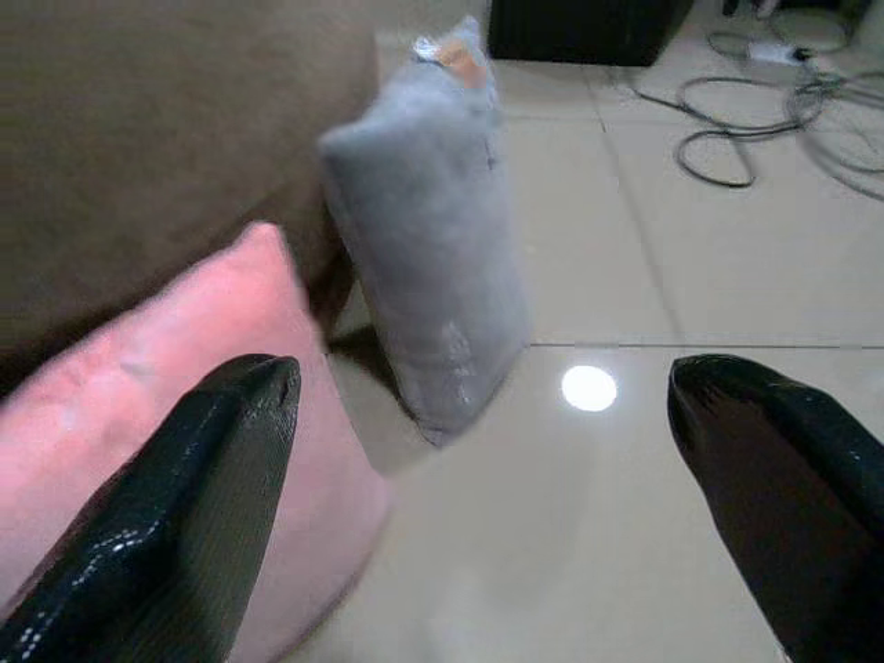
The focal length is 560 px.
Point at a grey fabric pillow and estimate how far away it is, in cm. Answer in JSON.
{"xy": [421, 235], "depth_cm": 49.8}
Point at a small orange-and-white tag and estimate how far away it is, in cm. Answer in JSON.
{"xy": [445, 51], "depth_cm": 52.2}
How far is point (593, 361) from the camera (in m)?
0.755
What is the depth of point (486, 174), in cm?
54.4
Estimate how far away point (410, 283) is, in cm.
52.9
